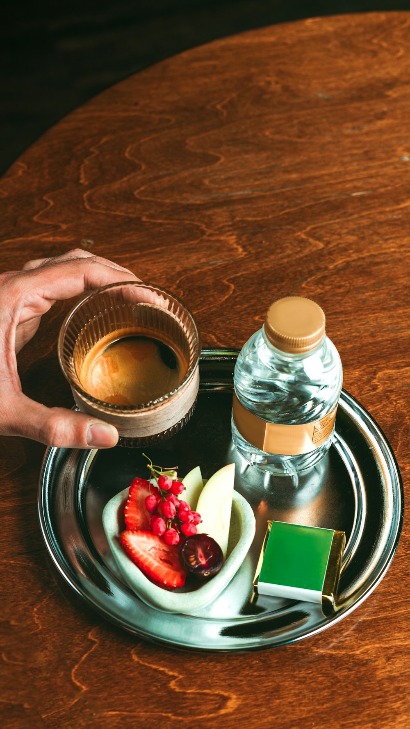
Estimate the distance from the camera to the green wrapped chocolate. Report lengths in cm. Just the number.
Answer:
49.0
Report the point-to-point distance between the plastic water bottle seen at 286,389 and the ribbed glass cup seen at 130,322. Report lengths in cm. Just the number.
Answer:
9.8
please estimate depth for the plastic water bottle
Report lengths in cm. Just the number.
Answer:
53.1
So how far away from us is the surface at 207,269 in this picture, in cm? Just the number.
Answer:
62.6
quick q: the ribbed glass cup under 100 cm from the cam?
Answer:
yes
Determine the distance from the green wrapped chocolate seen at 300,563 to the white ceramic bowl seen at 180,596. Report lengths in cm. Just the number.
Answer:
6.5
